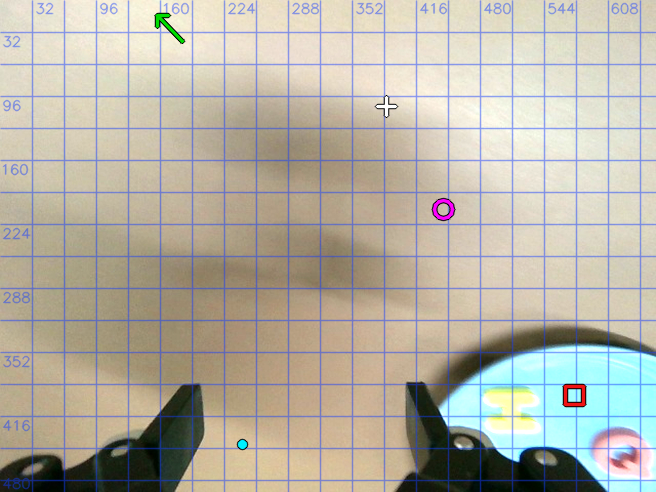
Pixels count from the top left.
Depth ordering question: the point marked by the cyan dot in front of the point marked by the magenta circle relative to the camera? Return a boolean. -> false
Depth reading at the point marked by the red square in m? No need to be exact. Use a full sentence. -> The distance between the camera and the point marked by the red square comes out to 0.26 m.
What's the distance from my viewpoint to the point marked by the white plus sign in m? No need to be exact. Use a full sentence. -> The point marked by the white plus sign sits 0.23 m from the camera.
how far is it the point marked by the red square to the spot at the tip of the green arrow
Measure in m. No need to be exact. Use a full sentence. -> The segment joining the point marked by the red square and the spot at the tip of the green arrow has a length of 0.36 m.
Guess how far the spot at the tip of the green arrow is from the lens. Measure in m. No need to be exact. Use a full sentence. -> The spot at the tip of the green arrow has a depth from the camera of 0.24 m.
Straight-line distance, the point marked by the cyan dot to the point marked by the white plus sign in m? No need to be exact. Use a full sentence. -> Measured in 3D, the distance from the point marked by the cyan dot to the point marked by the white plus sign is 0.28 m.
